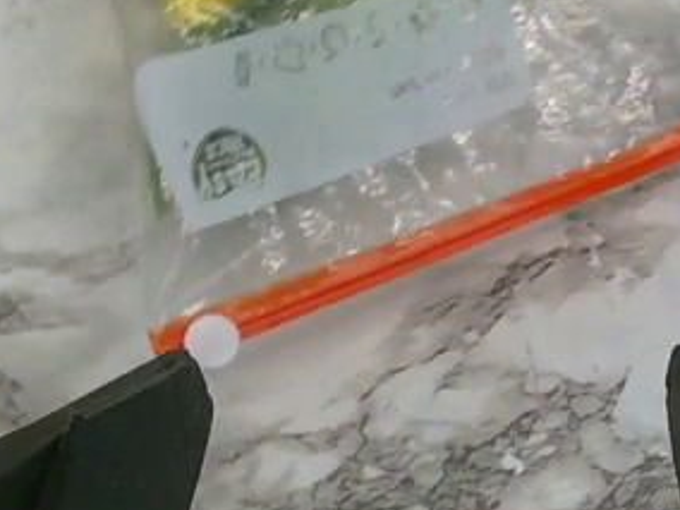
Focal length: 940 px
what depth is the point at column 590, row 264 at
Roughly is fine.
354 mm
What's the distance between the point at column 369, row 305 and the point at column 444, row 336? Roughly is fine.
29 mm
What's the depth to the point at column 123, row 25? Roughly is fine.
312 mm
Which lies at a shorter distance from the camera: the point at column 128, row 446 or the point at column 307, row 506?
The point at column 128, row 446
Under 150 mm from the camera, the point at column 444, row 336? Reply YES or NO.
NO
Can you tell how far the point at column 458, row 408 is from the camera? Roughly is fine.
329 mm
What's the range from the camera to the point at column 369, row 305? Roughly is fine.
341 mm
